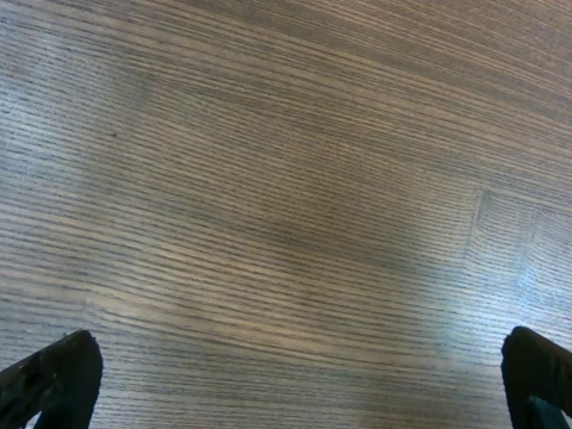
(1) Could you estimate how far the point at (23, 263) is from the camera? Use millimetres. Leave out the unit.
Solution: 154
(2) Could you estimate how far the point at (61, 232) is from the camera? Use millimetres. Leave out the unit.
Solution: 157
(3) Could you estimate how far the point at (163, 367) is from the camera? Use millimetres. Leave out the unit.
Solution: 164
